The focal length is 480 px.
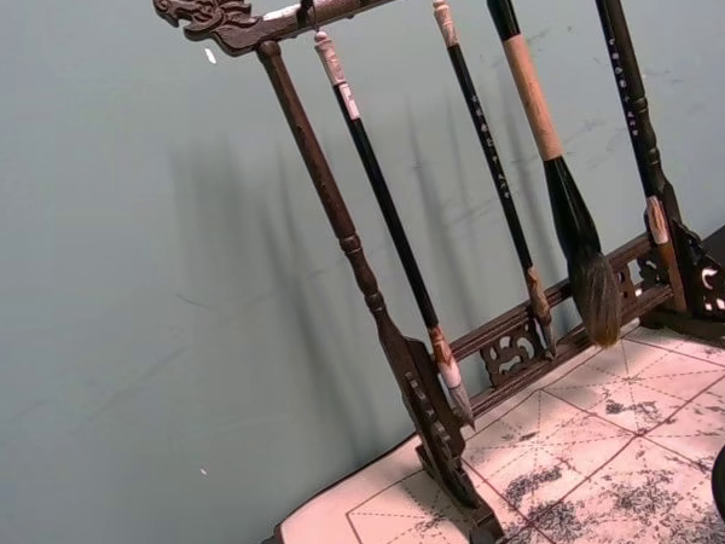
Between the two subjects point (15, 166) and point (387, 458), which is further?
point (387, 458)

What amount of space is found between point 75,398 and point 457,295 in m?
0.394

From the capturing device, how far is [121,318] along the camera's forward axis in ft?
1.420

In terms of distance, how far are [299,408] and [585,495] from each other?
0.915 ft

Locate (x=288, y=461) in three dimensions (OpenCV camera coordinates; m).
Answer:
(-0.079, 0.201, 0.511)

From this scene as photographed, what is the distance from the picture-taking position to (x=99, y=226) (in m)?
0.417

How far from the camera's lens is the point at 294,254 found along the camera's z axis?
479 millimetres

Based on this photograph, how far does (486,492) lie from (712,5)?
66.1cm

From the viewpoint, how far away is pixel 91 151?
407 millimetres

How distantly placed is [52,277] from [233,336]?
165mm

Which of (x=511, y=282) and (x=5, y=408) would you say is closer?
(x=5, y=408)

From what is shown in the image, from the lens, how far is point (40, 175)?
39.6cm

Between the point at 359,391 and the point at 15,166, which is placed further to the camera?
the point at 359,391

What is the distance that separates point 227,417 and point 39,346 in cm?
18.0

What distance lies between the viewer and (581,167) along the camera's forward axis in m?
0.578

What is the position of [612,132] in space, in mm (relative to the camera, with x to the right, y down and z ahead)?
(312, -174, 584)

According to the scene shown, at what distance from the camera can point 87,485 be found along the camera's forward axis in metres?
0.444

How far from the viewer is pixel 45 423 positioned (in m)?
0.425

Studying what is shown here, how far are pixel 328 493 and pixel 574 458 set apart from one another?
25.1 centimetres

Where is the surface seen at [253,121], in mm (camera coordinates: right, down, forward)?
(-104, -143, 448)

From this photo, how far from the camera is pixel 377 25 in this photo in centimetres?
46.1
